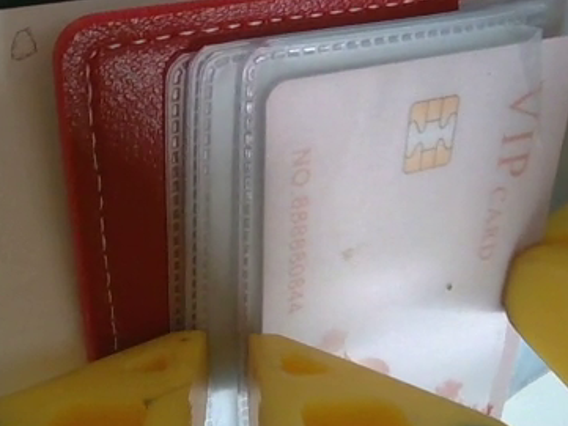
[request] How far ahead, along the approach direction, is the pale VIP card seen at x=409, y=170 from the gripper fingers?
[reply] That'd be 0.013 m.
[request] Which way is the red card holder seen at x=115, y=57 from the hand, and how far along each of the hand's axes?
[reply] About 0.013 m to the left, 0.048 m up and 0.000 m forward.
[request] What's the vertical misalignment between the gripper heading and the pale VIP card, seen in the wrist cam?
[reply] 0.026 m up relative to the gripper axis.
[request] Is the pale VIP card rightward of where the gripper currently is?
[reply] Yes.
